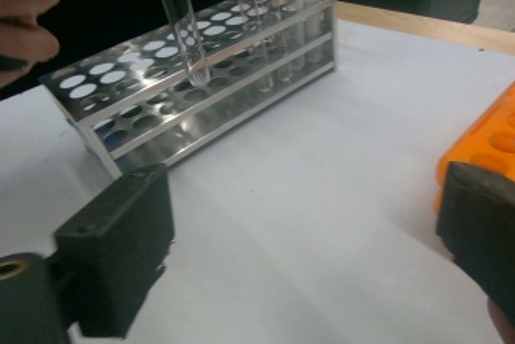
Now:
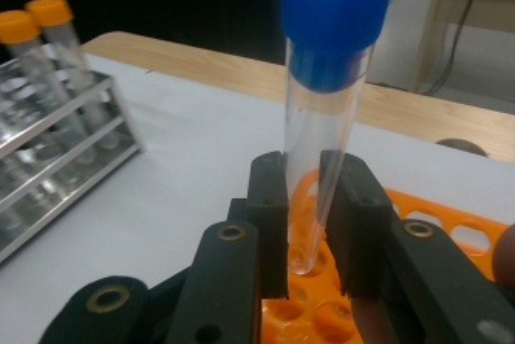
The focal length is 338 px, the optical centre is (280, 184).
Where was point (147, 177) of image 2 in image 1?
[340, 88]
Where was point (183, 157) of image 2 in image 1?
[370, 77]
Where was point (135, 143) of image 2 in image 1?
[332, 61]
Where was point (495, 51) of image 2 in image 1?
out of view
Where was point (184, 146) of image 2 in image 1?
[371, 70]
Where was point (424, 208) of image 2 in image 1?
out of view
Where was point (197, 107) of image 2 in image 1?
[380, 44]
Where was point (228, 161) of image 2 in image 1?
[412, 83]
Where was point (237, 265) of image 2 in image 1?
on the gripper
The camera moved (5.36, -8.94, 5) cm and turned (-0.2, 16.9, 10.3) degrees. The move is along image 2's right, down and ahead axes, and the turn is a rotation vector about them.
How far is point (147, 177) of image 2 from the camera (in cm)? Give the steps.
In image 1: (340, 88)
Lens distortion: small
Without the rotation = (340, 88) rotated by (0.2, -16.9, -10.3) degrees = (222, 87)
Disparity in y = 87 - 177 = -90 px
Pixels from centre = 87 - 184 = -97 px
Depth = (focal length * move down - pixels from centre * move ahead) / disparity = (338 * (-8.94) - (-97) * 5) / (-90) = (-3021.72 - (-485)) / (-90) = -2536.72 / (-90) = 28.2 cm
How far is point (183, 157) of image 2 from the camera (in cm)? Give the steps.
In image 1: (370, 77)
Lens distortion: small
Without the rotation = (370, 77) rotated by (0.2, -16.9, -10.3) degrees = (249, 73)
Disparity in y = 73 - 157 = -84 px
Pixels from centre = 73 - 184 = -111 px
Depth = (focal length * move down - pixels from centre * move ahead) / disparity = (338 * (-8.94) - (-111) * 5) / (-84) = (-3021.72 - (-555)) / (-84) = -2466.72 / (-84) = 29.4 cm
